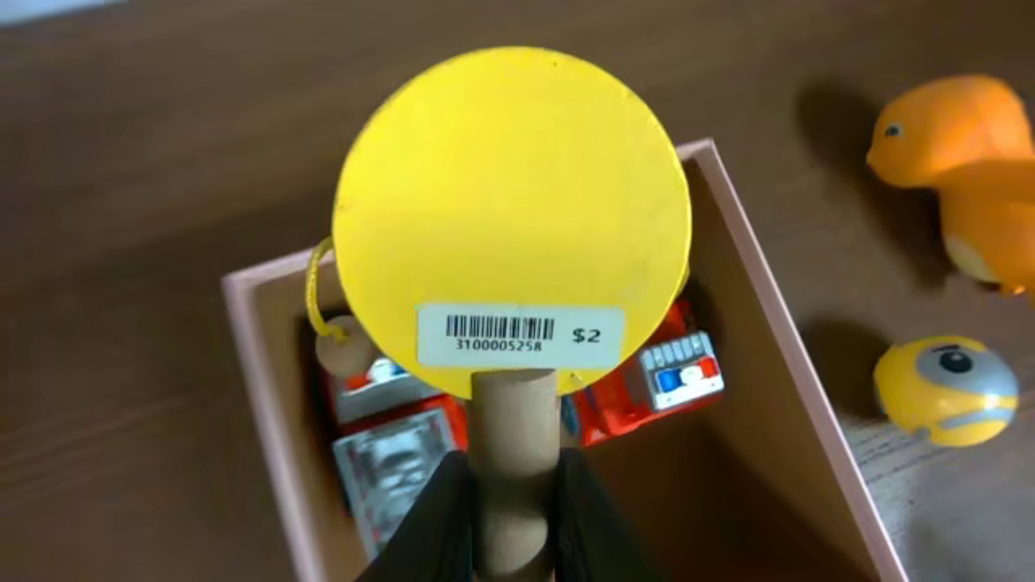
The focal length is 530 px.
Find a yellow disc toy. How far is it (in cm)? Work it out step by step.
Pixel: (511, 227)
Endpoints: (333, 227), (690, 215)
Size in the image = sqrt((690 - 333)^2 + (227 - 215)^2) = 357 px
Real size ≈ 4.9 cm
Distance = focal length * real size / size in the image = 530 * 4.9 / 357 = 7.3 cm
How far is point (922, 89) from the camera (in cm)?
30.1
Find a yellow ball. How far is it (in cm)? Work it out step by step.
Pixel: (943, 379)
Endpoints: (946, 337), (946, 445)
Size in the image = 445 - 337 = 108 px
Real size ≈ 5.4 cm
Distance = focal length * real size / size in the image = 530 * 5.4 / 108 = 26.5 cm
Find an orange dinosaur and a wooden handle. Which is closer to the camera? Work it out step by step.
Orange dinosaur: at (950, 146), depth ≈ 28.8 cm
Wooden handle: at (511, 406), depth ≈ 7.6 cm
Comparison: 7.6 < 28.8
Closer: wooden handle
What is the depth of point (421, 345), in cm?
7.5
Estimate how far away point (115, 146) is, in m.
0.28
